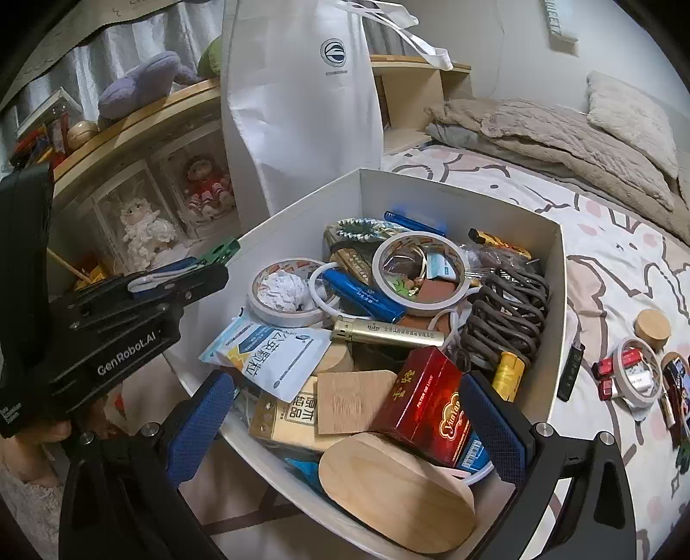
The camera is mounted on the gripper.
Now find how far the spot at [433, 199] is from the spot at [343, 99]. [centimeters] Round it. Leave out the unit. 18
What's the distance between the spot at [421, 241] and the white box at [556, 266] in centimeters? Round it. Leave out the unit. 14
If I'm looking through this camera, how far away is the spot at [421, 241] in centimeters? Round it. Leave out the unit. 26
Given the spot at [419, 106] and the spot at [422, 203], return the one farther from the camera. spot at [419, 106]
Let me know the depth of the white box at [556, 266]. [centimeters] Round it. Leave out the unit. 19
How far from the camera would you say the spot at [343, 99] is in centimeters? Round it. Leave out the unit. 28
